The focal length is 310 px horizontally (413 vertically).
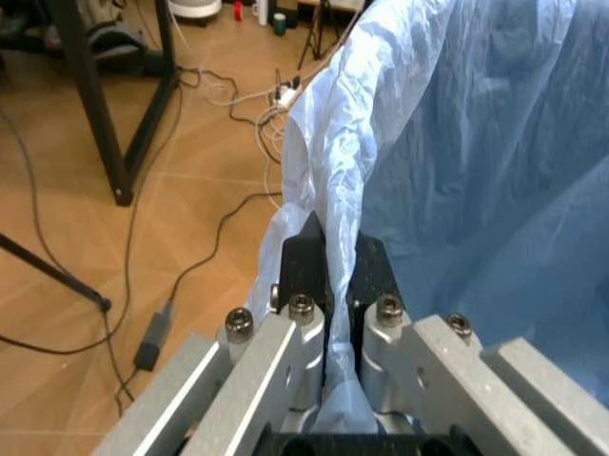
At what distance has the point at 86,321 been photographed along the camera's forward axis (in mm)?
928

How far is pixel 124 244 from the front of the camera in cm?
109.2

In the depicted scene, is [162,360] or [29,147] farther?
[29,147]

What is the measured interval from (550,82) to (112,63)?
1.816m

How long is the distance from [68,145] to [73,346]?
2.565 feet

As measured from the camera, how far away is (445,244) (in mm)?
208

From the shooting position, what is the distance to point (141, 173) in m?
1.293

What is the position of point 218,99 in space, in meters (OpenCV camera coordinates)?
(-0.460, -0.530, 1.661)

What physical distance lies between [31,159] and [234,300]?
39.87 inches

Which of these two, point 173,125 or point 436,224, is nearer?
point 436,224

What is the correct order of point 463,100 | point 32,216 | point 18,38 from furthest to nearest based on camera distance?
point 18,38 > point 32,216 > point 463,100

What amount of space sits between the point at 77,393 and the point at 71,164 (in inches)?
30.95

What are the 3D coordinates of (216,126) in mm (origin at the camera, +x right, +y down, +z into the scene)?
(-431, -384, 1526)

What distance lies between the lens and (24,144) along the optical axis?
1.304 metres

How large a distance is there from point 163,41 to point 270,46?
771 millimetres

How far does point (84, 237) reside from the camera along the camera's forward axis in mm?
1093

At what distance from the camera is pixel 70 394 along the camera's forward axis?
82.0cm

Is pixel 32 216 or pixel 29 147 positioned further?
pixel 29 147

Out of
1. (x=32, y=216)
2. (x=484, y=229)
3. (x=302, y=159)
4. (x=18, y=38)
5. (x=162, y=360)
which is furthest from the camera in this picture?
(x=18, y=38)

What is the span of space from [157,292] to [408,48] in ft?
3.425

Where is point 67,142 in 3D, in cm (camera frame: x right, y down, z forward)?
(-104.0, -28.7, 134.2)

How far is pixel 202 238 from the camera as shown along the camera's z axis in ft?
3.758

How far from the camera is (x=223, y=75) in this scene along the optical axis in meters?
1.799
